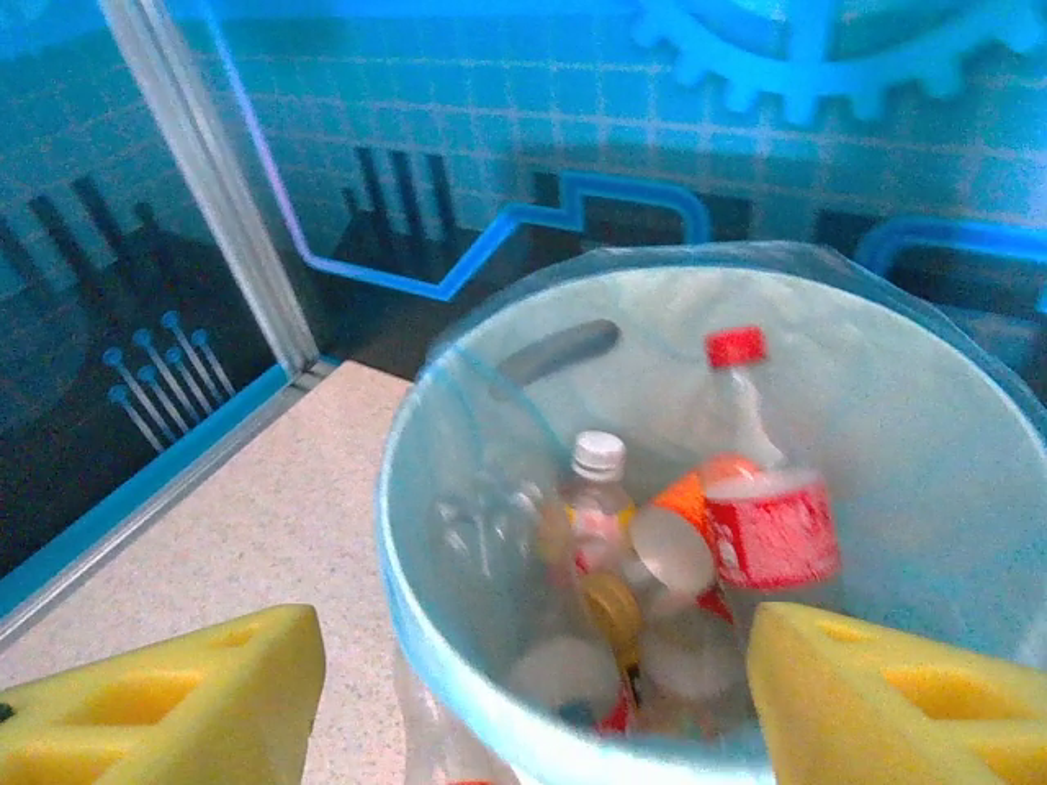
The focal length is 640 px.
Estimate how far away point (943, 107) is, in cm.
33.6
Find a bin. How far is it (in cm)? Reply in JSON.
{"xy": [921, 432], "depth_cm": 29.0}
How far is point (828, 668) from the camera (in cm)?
7.1
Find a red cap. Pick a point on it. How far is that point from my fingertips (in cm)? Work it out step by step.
Where the fingertips would meet: pixel (535, 636), depth ≈ 9.3 cm
Red cap: pixel (743, 344), depth ≈ 32.8 cm
Ahead = object depth - fingertip depth = 32.8 - 9.3 = 23.5 cm
Right of the fingertips ≈ 11.0 cm
Down from the fingertips ≈ -6.3 cm
Total distance = √(ahead² + right² + down²) = √(23.5² + 11.0² + (-6.3)²) = 26.7 cm
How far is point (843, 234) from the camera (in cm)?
40.5
